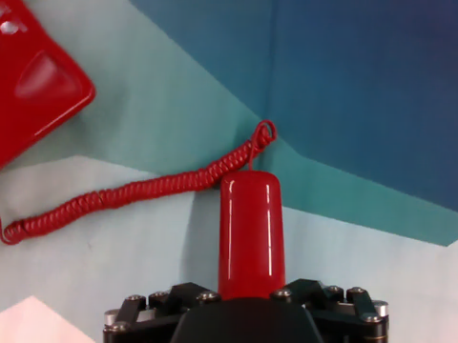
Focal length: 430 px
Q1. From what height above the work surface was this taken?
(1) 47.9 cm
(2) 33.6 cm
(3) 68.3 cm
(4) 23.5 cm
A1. (2) 33.6 cm

